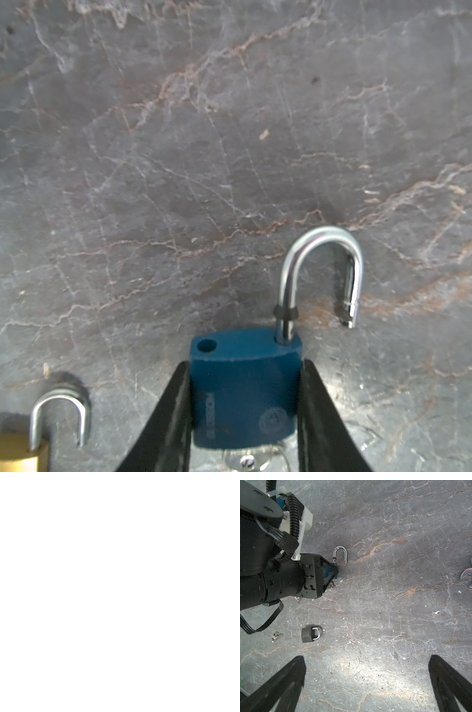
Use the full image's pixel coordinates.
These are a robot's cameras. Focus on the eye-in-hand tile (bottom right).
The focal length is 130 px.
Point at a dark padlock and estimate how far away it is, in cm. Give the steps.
Pixel: (308, 634)
Edges: (301, 634), (321, 632)
Size in pixels = √((321 − 301)² + (634 − 632)²) = 20 px
True size ≈ 4.9 cm
Depth = focal length × true size / size in pixels = 130 × 4.9 / 20 = 31.9 cm
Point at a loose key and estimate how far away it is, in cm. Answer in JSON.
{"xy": [277, 636], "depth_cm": 35.1}
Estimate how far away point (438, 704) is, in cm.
8.4
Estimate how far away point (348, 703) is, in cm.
25.8
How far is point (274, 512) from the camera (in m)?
0.119
